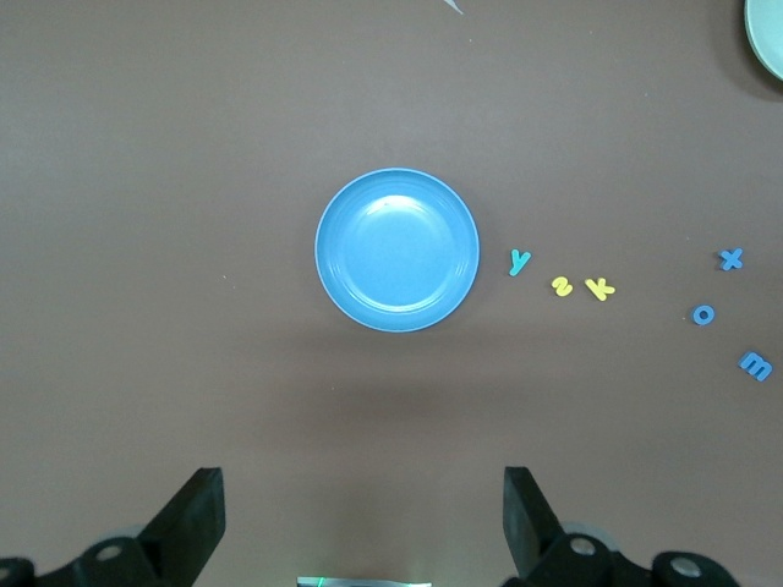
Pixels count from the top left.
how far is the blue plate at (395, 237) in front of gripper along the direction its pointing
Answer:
431mm
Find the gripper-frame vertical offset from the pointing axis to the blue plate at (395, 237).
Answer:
100mm up
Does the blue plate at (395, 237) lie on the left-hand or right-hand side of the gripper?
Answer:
right
